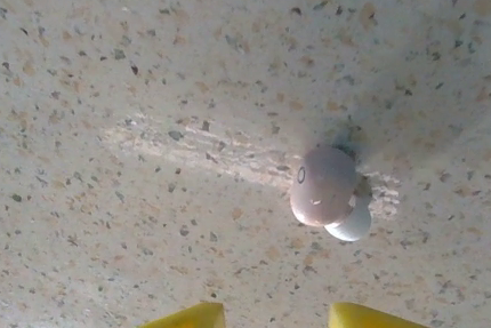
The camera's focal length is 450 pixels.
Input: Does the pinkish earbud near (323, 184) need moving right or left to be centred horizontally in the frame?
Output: left
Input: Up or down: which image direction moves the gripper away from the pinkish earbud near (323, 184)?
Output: down
